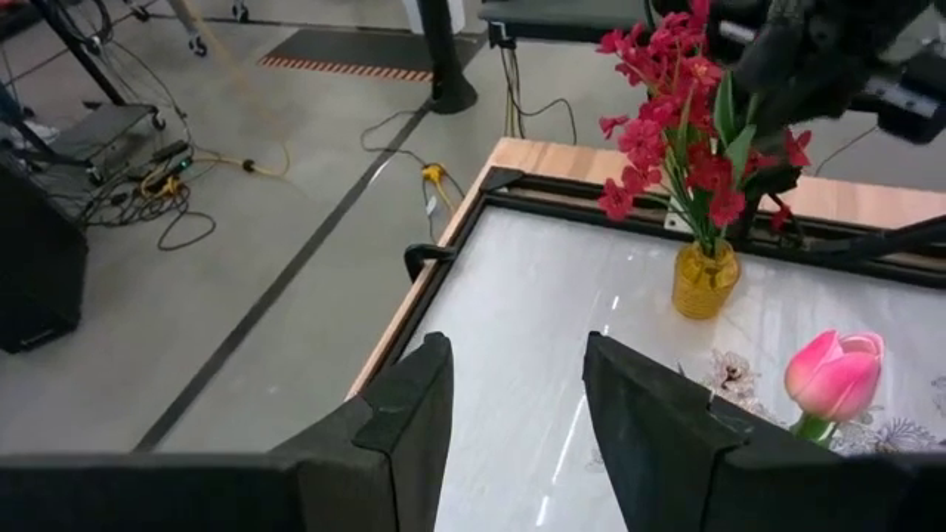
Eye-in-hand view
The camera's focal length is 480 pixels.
Q1. How far laterally do the gripper fingers have to travel to be aligned with the pink bud near column 832, row 371 (mm)? Just the number. Positive means right.
A1. 150

Q2. What's the range from the camera to the pink bud near column 832, row 371 (mm)? Just the number.
A2. 214

Q3. Find the gripper-frame vertical offset from the pointing axis to the pink bud near column 832, row 371. (Unit: mm) Just the number. Positive means down.
A3. 61

